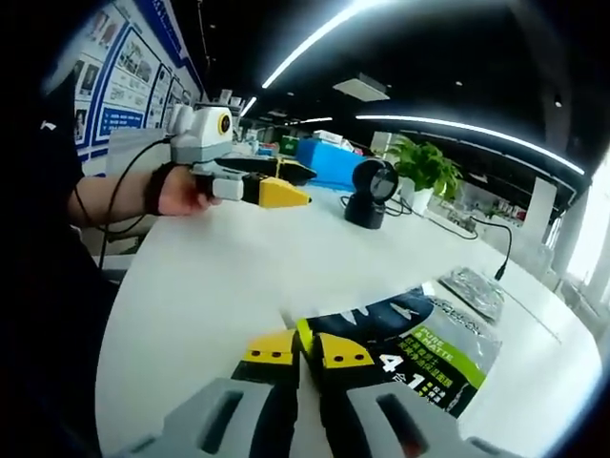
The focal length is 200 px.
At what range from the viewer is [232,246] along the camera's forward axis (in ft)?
0.670

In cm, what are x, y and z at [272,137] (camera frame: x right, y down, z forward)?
(-139.4, -302.4, 566.1)

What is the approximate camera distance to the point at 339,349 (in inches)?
3.39

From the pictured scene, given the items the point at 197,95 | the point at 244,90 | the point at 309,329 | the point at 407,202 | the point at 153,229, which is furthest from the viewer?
the point at 244,90

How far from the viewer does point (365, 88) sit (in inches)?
121.39

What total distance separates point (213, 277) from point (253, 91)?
6.578 m

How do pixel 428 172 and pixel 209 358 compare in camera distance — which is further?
pixel 428 172

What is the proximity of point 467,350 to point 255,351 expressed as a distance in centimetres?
16.0

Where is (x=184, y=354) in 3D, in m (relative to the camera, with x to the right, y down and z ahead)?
(-0.076, 0.068, 0.082)

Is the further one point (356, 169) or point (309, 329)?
point (356, 169)

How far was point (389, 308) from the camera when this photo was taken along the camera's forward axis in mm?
157

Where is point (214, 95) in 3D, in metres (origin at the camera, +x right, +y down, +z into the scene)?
(-3.092, -4.221, 4.458)

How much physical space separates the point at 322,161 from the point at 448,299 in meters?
0.555

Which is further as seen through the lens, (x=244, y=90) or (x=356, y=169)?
(x=244, y=90)

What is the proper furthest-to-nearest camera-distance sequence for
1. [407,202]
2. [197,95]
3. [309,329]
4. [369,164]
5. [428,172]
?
[197,95], [407,202], [428,172], [369,164], [309,329]

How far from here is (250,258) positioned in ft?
0.638

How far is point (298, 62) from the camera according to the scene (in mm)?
2880

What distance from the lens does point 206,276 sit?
15.0cm

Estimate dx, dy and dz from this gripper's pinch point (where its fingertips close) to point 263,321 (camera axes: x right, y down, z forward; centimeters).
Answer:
(-4.8, 0.4, 0.0)

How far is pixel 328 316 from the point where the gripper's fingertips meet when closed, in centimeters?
1.0

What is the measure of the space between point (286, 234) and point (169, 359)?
0.212 meters

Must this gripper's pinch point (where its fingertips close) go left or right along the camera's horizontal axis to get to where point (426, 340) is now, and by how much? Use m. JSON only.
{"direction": "right", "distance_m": 0.072}

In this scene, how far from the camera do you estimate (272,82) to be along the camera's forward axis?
159.07 inches

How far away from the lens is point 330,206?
1.528 feet

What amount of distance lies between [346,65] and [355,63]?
0.695 ft

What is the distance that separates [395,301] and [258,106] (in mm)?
6855

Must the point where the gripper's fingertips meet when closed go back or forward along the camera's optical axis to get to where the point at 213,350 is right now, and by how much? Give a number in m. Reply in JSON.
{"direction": "back", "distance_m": 0.035}
